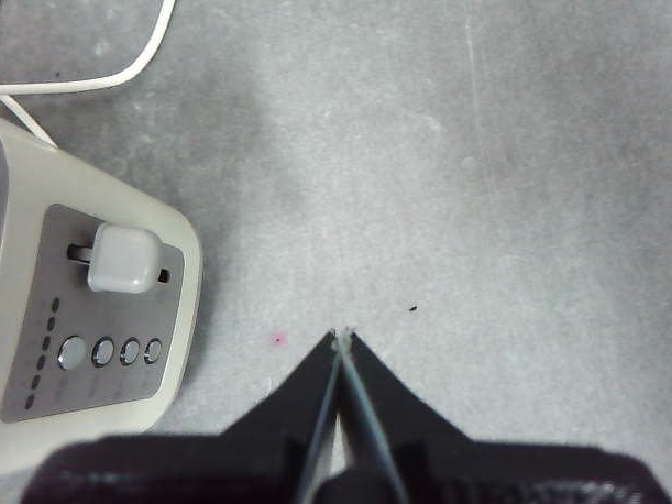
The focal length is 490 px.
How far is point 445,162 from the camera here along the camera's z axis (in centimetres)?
32.2

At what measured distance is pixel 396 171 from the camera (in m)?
0.328

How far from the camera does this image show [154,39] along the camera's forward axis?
0.377 metres

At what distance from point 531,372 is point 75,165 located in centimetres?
26.3

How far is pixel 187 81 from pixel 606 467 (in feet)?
1.236

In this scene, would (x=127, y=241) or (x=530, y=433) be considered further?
(x=530, y=433)

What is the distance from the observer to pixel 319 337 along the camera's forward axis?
12.56 inches

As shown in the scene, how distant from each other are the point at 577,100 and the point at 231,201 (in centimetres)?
23.8

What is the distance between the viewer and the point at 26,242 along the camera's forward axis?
0.184 m

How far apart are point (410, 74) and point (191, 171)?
0.168 meters

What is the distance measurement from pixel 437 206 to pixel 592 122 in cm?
10.9

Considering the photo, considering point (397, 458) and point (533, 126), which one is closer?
point (397, 458)

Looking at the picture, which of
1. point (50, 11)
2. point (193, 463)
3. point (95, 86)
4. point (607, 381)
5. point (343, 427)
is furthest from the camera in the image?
point (50, 11)

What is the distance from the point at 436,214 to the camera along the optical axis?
318 mm

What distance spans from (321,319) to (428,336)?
0.225 feet

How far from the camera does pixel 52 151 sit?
21.0cm

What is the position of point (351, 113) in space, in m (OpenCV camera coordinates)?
(0.011, -0.096, 0.342)

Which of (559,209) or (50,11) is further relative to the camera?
(50,11)

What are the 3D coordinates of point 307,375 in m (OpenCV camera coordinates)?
(-0.006, 0.025, 0.102)

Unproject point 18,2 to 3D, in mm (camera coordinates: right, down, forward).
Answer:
(-264, -208, 415)

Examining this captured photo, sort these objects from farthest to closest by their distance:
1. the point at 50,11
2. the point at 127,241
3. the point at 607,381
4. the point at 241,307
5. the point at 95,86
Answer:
1. the point at 50,11
2. the point at 95,86
3. the point at 241,307
4. the point at 607,381
5. the point at 127,241

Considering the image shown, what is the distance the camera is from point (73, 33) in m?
0.399

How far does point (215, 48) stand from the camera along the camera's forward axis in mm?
372
